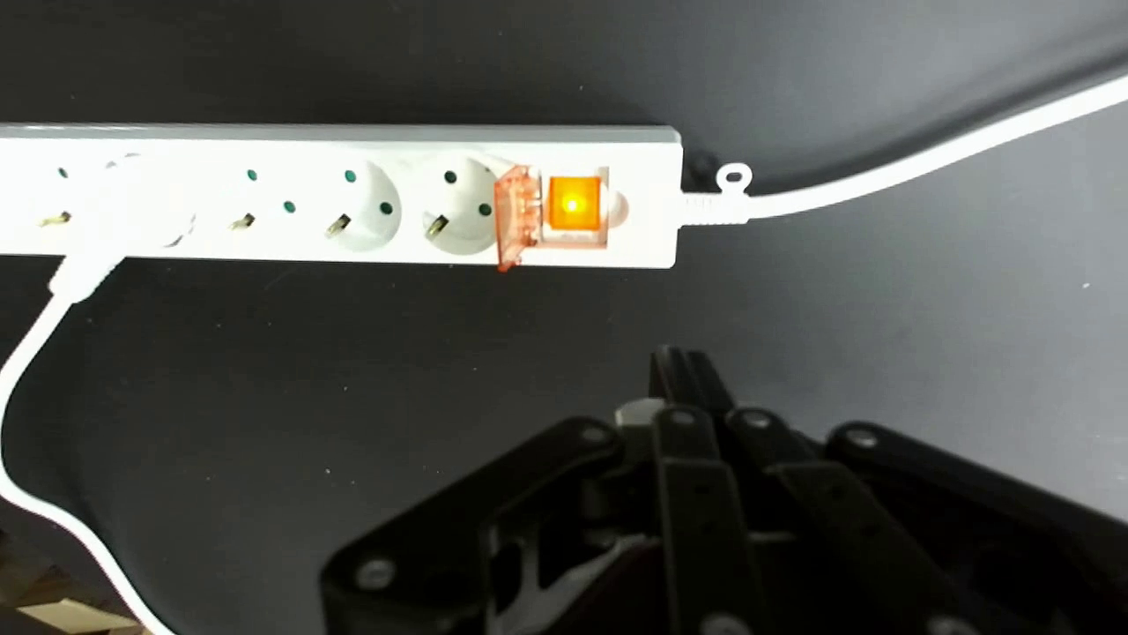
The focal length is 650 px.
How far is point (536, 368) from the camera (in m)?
0.328
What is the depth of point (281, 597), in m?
0.421
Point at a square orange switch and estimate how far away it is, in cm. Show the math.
Position in the image: (574, 190)
Edges: (575, 177), (575, 229)
Apparent size = 229 - 177 = 52 px
Physical size: about 2.1 cm
Depth = focal length * physical size / apparent size = 650 * 2.1 / 52 = 26.2 cm
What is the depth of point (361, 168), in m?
0.264
